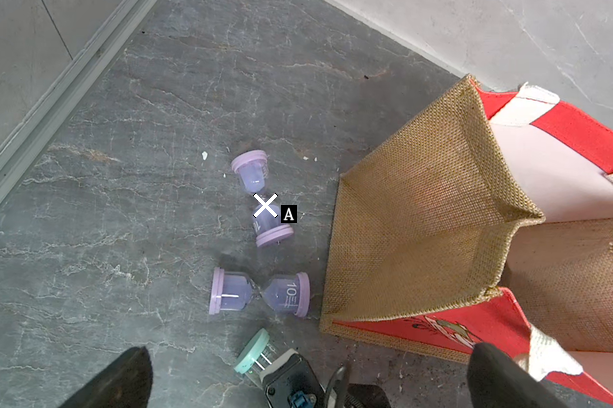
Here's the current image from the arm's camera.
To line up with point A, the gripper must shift left.
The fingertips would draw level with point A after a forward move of 27 cm.
